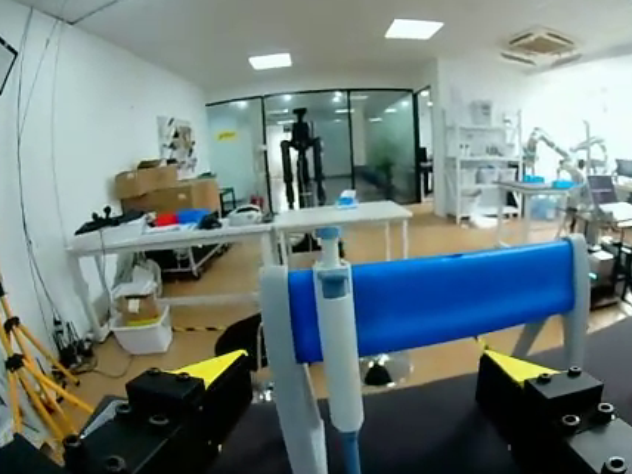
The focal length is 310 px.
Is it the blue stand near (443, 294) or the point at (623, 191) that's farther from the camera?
point at (623, 191)
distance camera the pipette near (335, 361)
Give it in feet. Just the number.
0.6
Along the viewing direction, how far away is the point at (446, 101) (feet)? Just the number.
13.6
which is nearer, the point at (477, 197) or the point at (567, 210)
point at (567, 210)
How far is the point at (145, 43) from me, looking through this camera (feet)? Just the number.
8.6
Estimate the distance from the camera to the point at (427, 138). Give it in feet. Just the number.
18.2
